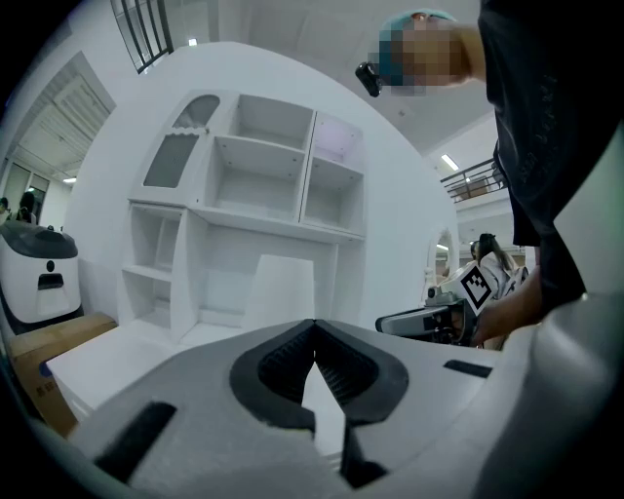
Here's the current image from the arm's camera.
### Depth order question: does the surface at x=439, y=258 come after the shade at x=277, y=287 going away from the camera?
yep

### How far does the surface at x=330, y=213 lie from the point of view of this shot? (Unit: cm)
Its depth is about 82 cm.

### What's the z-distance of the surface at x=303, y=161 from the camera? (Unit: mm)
Roughly 550 mm from the viewpoint.

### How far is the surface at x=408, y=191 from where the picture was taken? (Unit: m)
Around 1.11 m.

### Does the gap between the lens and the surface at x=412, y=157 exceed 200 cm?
nope

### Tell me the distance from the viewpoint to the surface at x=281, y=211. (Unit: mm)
About 737 mm from the camera.

